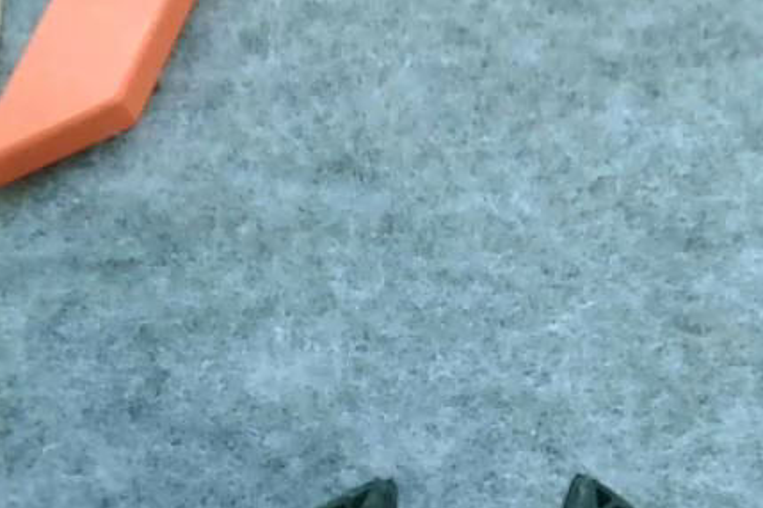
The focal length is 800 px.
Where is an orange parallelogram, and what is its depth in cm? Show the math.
Position in the image: (98, 47)
Endpoints: (37, 26), (155, 86)
Apparent size = sqrt((155 - 37)^2 + (86 - 26)^2) = 132 px
Physical size ≈ 2.8 cm
Distance = focal length * physical size / apparent size = 800 * 2.8 / 132 = 17.0 cm
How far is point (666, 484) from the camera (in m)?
0.145
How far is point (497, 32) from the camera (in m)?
0.172
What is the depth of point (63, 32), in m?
0.166
